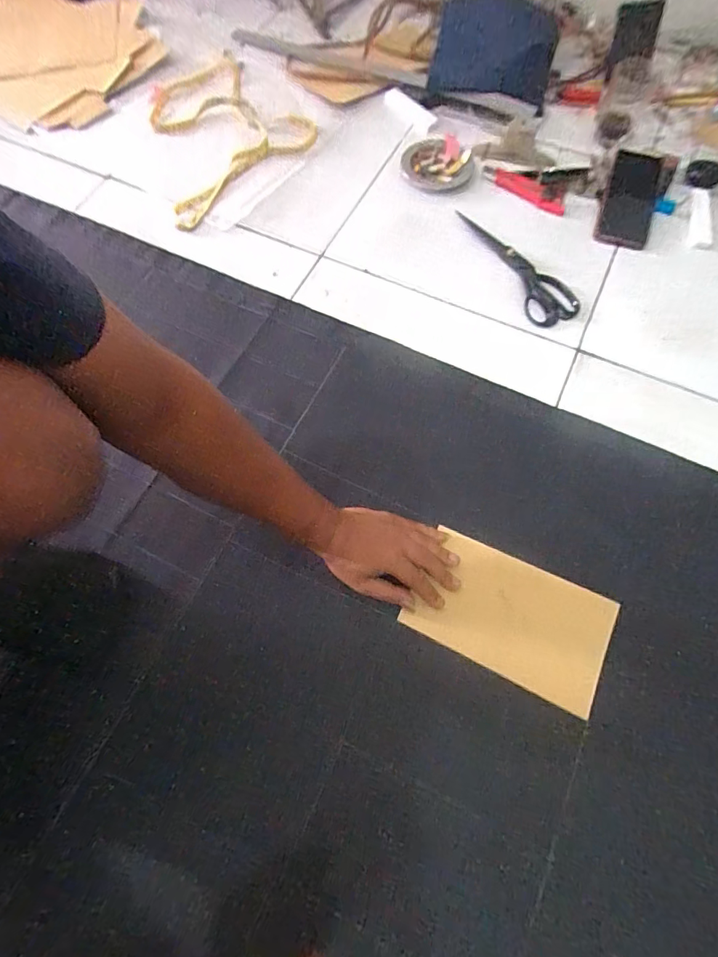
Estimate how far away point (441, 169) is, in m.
0.757
